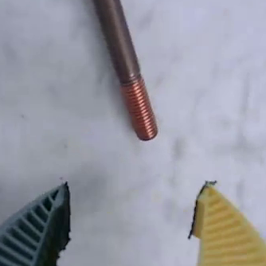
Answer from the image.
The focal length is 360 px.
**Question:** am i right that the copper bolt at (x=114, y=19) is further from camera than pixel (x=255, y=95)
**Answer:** no

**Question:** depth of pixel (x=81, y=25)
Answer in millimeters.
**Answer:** approx. 146 millimeters

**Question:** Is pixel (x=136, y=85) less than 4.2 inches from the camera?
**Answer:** no

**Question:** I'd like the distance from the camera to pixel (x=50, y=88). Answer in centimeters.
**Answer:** approx. 15.0 centimeters

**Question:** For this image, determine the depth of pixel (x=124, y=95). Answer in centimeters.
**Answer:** approx. 15.0 centimeters

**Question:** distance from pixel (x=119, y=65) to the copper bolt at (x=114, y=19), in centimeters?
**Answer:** approx. 1.8 centimeters

